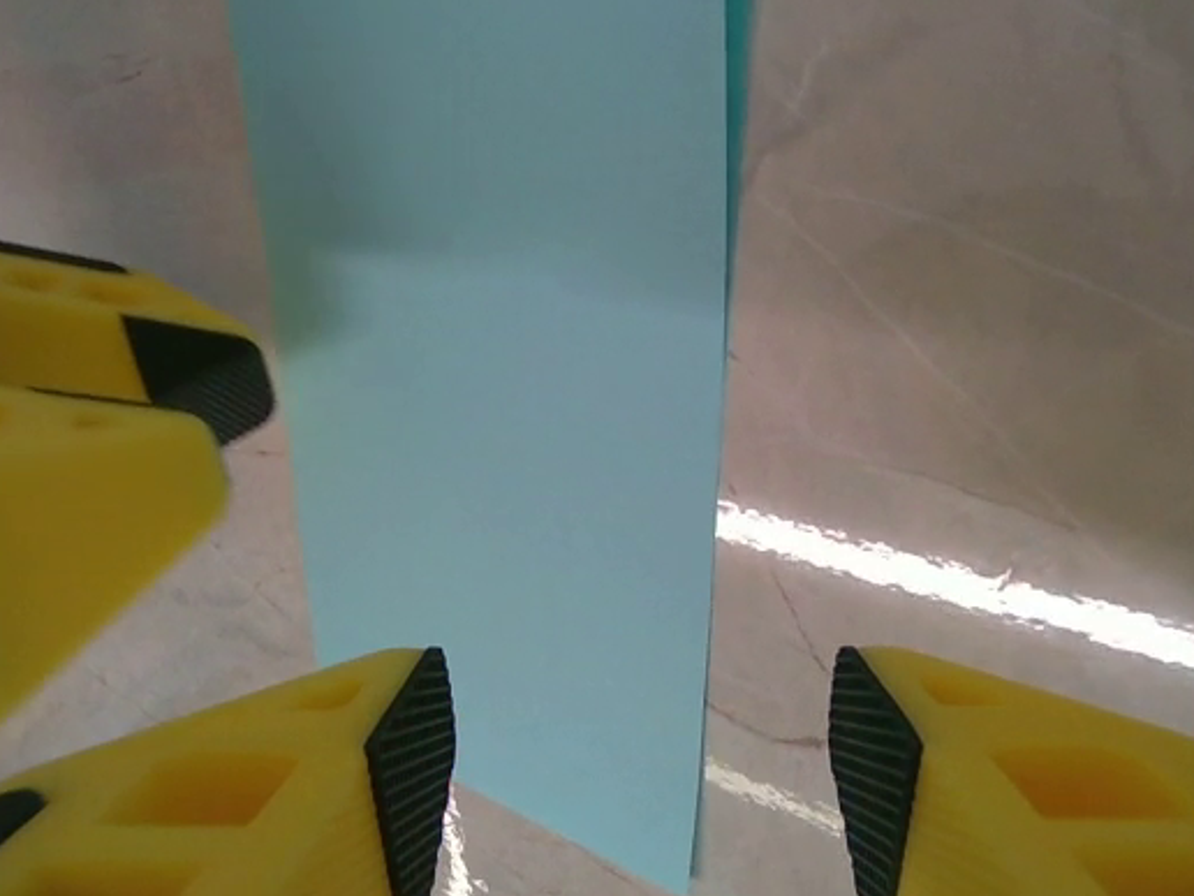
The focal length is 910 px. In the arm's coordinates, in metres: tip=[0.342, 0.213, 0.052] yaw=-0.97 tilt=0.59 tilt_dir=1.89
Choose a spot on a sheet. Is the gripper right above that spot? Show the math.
Sheet: pixel (498, 255)
Where the gripper would land: (796, 529)
Offset right in the image ≈ -0.050 m
Offset up in the image ≈ 0.033 m
Image right, in the arm's axes = (cos(yaw), sin(yaw)) = (cos(-0.97), sin(-0.97)) = (0.565, -0.825)
Image up, in the arm's axes = (-sin(yaw), cos(yaw)) = (0.825, 0.565)
Move = offset right × image right + offset up × image up = -0.050 × (0.565, -0.825) + 0.033 × (0.825, 0.565) = (-0.001, 0.060) m
New position = tip + move = (0.342, 0.213) + (-0.001, 0.060) = (0.341, 0.273) m
Distance to move = √((-0.001)² + 0.060²) = 0.060 m
Lined up (within 0.02 m)? 0.060 ≥ 0.02, so no
